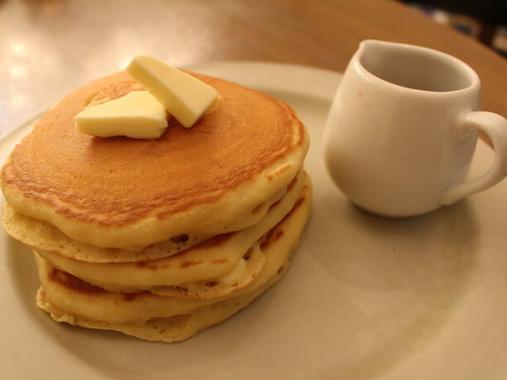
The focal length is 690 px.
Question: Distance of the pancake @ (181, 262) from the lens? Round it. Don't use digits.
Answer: Twenty-six centimetres

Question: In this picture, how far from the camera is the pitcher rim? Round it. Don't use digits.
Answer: Thirty-two centimetres

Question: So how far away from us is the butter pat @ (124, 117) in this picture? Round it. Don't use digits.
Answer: Twenty-eight centimetres

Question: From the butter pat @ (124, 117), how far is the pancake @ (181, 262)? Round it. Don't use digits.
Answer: Six centimetres

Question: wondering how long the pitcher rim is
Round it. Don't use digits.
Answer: Six centimetres

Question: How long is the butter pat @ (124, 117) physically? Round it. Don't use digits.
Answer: Four centimetres

